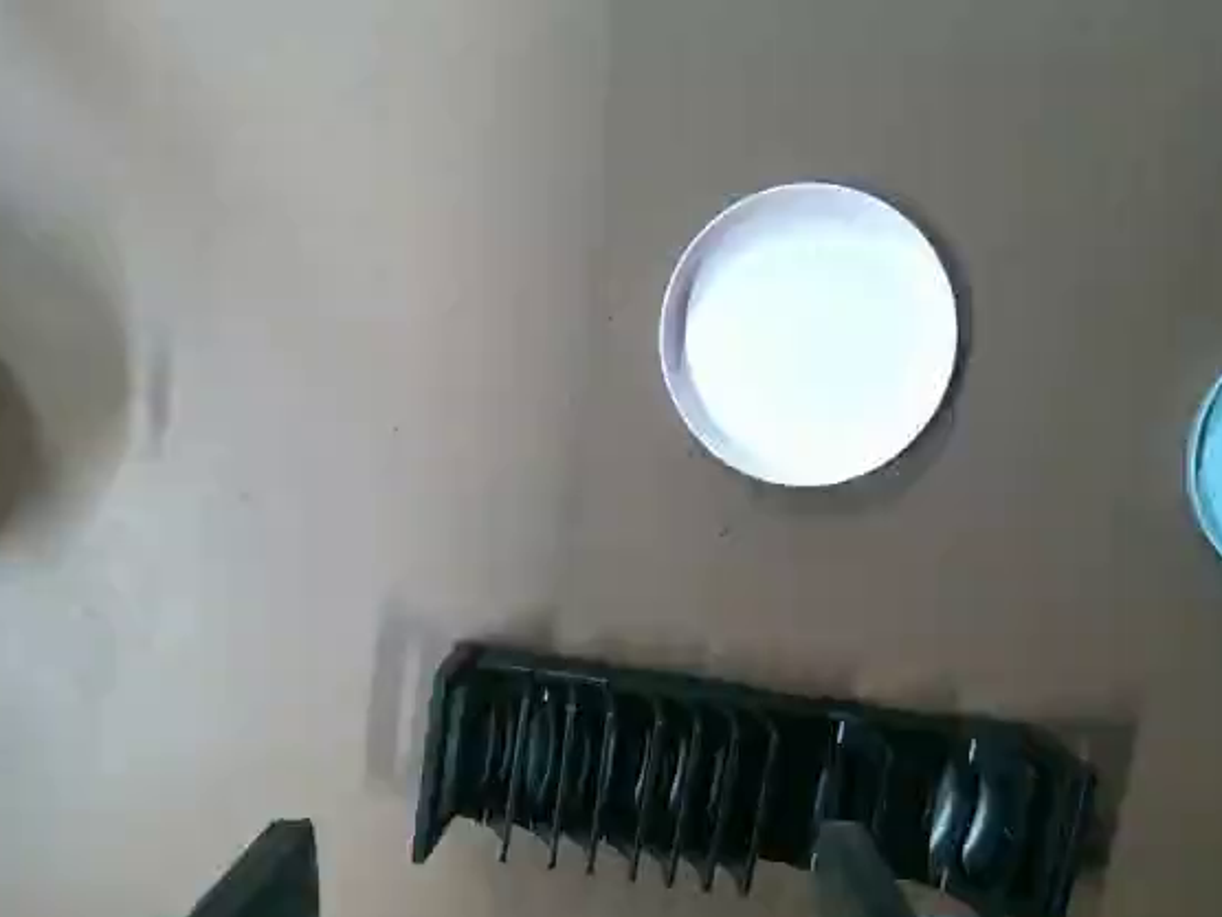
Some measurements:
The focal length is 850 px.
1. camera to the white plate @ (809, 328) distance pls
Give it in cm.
54.8
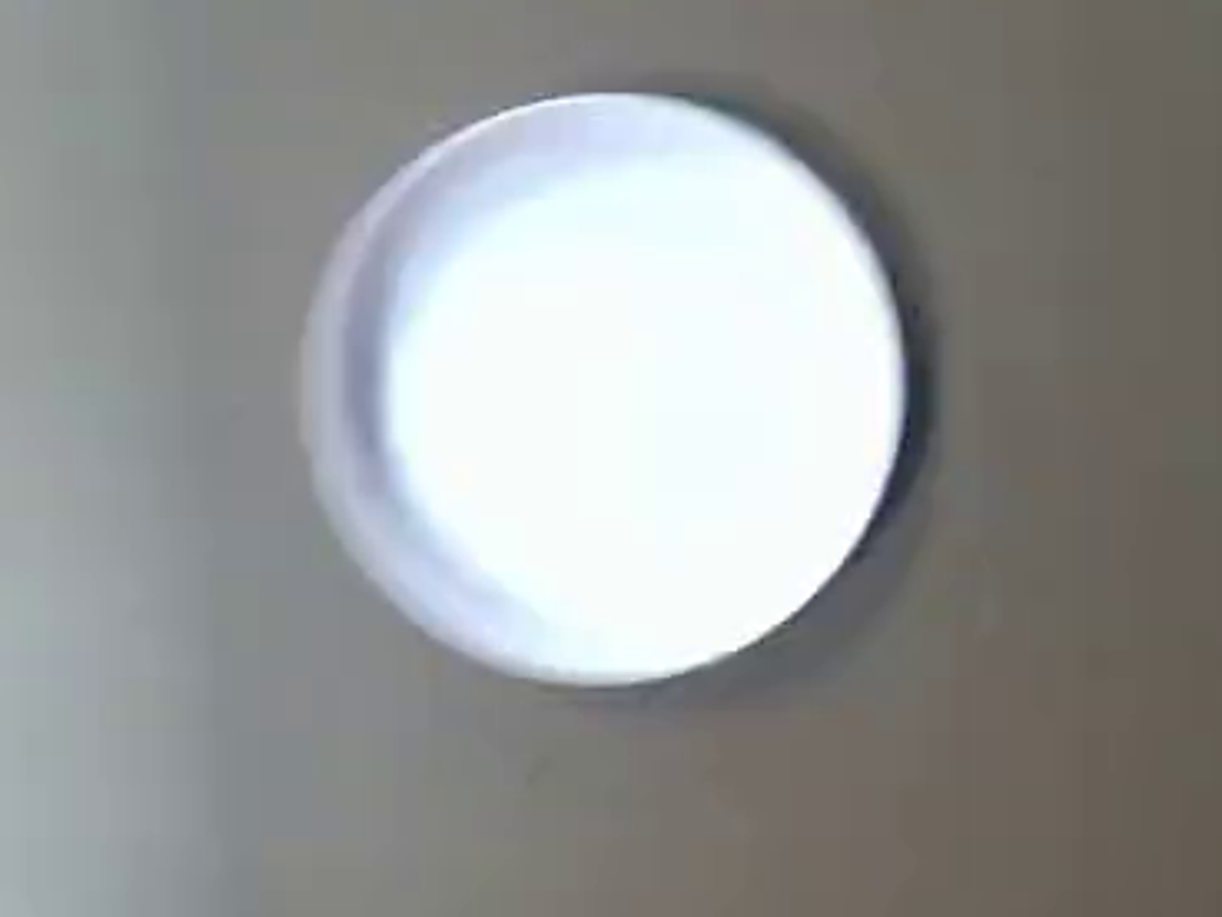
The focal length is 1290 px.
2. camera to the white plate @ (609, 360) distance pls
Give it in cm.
42.9
